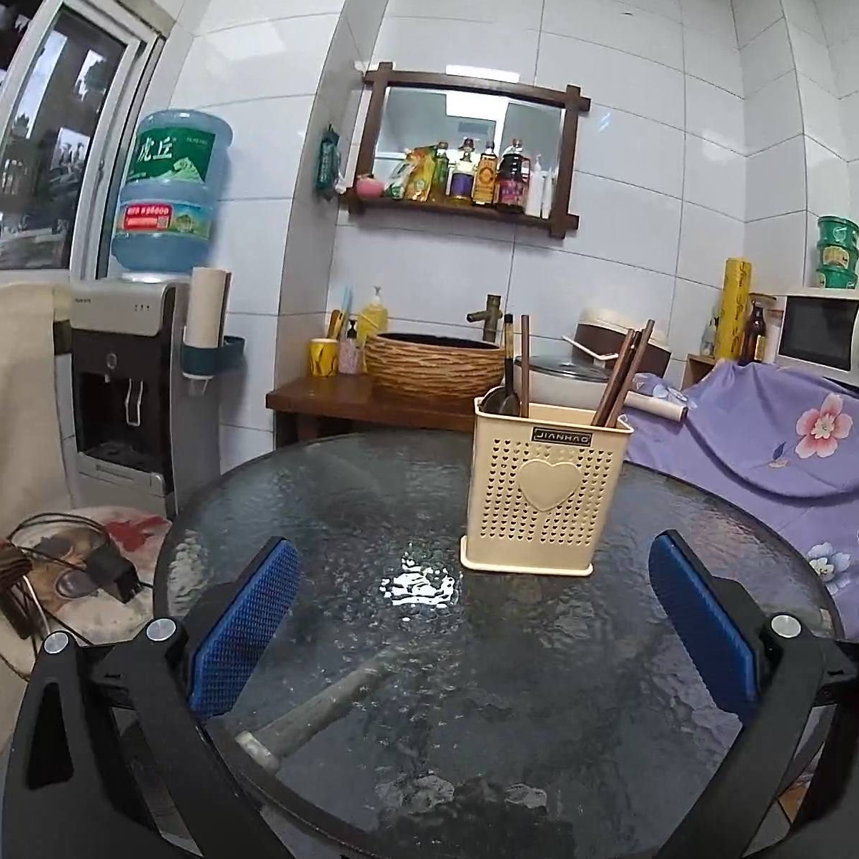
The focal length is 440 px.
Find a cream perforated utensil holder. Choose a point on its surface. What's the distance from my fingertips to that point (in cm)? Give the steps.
Where the fingertips would meet: pixel (474, 524), depth ≈ 13.1 cm
Cream perforated utensil holder: pixel (545, 473), depth ≈ 37.8 cm
Ahead = object depth − fingertip depth = 37.8 − 13.1 = 24.7 cm
Right of the fingertips ≈ 6.2 cm
Down from the fingertips ≈ 2.0 cm
Distance = √(ahead² + right² + down²) = √(24.7² + 6.2² + 2.0²) = 25.5 cm
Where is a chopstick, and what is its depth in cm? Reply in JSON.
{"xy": [644, 341], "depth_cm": 43.6}
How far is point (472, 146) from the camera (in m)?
1.214
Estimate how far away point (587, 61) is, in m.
1.199
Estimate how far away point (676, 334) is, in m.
1.454
